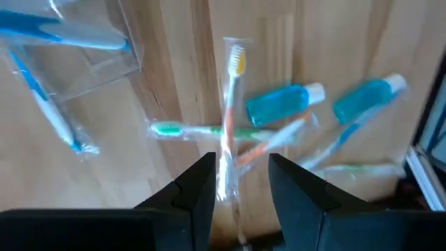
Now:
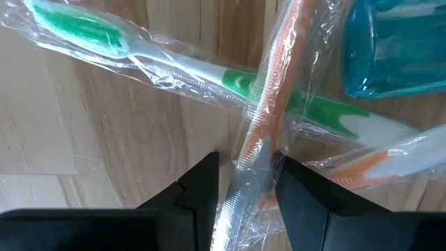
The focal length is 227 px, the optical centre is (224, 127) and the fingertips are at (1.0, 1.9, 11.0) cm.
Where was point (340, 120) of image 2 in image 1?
[251, 135]
